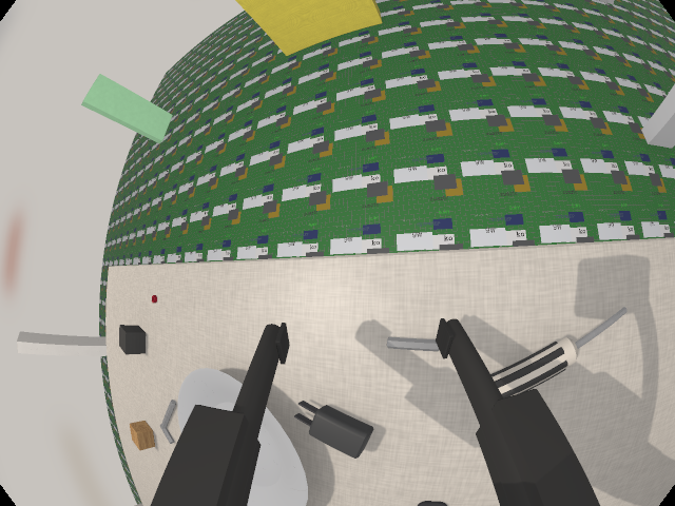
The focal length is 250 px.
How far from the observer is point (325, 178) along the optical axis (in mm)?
1229

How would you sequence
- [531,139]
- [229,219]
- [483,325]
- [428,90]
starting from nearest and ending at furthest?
[483,325], [531,139], [428,90], [229,219]

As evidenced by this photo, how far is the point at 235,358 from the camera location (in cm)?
20.7

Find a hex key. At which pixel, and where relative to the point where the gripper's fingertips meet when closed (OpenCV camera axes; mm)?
[167,421], offset (-249, 190, 114)

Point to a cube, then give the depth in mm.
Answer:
(132,339), 272 mm

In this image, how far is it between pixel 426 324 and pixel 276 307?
0.12m

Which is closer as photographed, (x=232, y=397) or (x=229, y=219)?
(x=232, y=397)

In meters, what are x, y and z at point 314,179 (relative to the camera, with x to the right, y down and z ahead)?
(-0.115, -0.373, 1.255)

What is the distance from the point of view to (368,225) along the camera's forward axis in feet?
3.57

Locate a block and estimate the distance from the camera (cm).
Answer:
(142,434), 24.8 cm

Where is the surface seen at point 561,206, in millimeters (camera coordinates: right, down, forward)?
(910, -191, 739)

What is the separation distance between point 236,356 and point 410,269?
170 millimetres

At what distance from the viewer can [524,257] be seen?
0.13 meters

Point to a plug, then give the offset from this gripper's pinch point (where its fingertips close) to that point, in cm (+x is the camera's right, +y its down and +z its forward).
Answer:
(336, 429), offset (-1.4, 7.5, 1.3)

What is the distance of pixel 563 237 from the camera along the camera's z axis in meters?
0.72

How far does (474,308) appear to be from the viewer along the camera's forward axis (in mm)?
137

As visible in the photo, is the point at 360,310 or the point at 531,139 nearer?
the point at 360,310

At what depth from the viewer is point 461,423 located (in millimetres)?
124

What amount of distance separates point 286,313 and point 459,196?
962 mm

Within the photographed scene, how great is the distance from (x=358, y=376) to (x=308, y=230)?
1084 millimetres

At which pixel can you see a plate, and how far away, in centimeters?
(275, 452), 16.9 centimeters

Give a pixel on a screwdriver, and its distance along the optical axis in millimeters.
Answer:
[545,362], 97 millimeters

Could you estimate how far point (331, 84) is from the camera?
1349 mm
